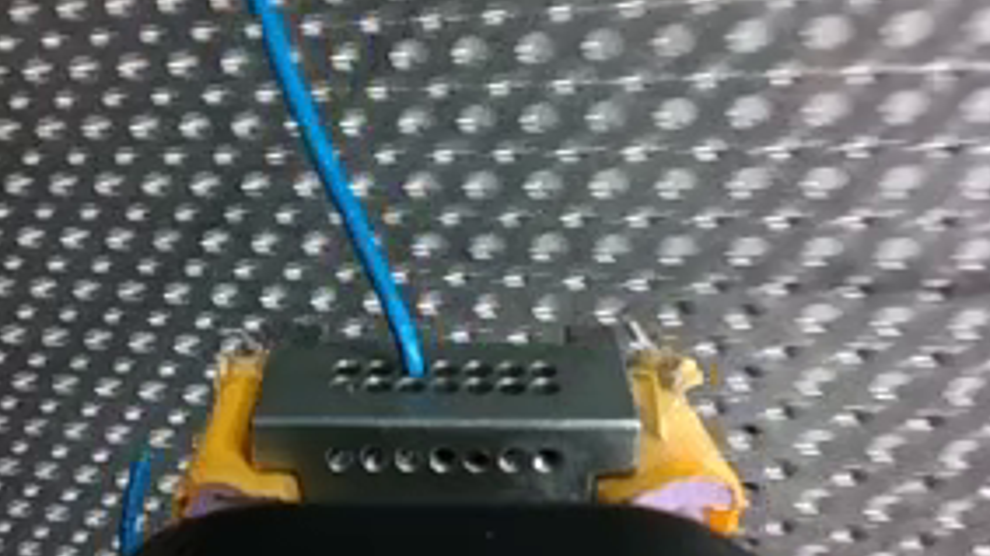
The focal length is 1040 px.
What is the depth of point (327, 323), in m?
0.367
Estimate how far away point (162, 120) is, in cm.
36.0
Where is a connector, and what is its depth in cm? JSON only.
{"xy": [439, 386], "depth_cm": 12.2}
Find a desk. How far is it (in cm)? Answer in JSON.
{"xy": [841, 166], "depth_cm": 29.1}
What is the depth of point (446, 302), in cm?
34.8
